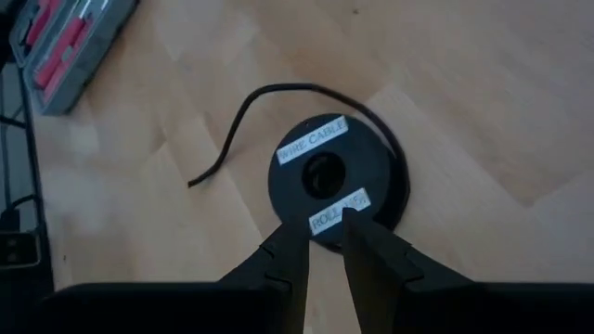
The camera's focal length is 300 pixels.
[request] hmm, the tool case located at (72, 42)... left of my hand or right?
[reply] For the tool case located at (72, 42), it's left.
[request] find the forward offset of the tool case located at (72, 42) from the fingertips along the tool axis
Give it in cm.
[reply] The tool case located at (72, 42) is 31.5cm ahead.
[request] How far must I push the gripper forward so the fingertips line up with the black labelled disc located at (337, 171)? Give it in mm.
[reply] Something like 55mm.
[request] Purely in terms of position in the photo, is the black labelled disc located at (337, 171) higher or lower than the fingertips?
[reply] The black labelled disc located at (337, 171) is higher in the photo.
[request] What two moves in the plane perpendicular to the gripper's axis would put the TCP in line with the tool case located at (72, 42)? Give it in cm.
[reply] Move the gripper 30.0cm to the left and 7.3cm up.
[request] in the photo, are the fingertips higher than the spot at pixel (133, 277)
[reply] Yes.
